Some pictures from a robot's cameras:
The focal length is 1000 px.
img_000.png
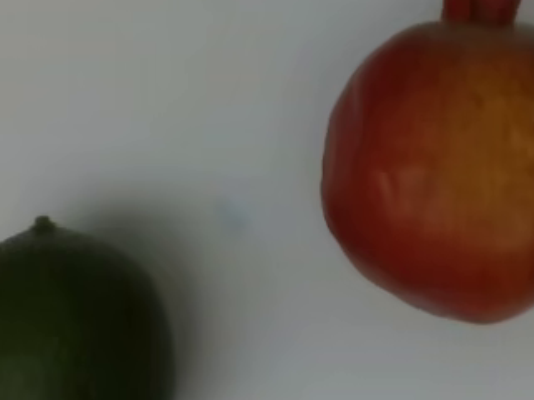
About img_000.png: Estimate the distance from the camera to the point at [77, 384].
10.2 inches
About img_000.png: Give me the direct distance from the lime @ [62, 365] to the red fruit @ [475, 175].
4.5 inches
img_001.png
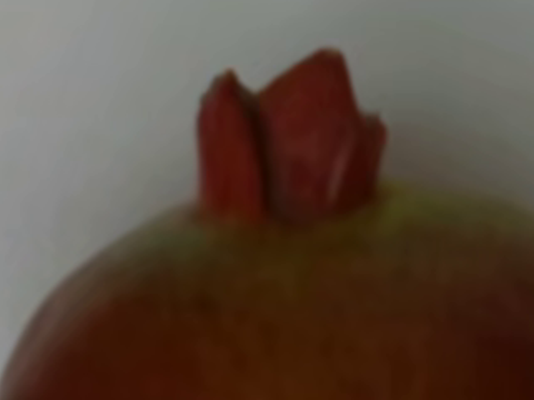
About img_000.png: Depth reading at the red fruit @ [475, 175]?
9.0 inches
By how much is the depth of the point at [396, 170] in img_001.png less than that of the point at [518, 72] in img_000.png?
3.1 inches
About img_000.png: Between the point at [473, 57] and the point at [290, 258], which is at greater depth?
the point at [290, 258]
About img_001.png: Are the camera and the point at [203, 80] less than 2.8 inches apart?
no
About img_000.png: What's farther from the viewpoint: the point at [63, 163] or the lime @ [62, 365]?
the point at [63, 163]
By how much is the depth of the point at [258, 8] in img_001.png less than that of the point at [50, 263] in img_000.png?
4.7 inches
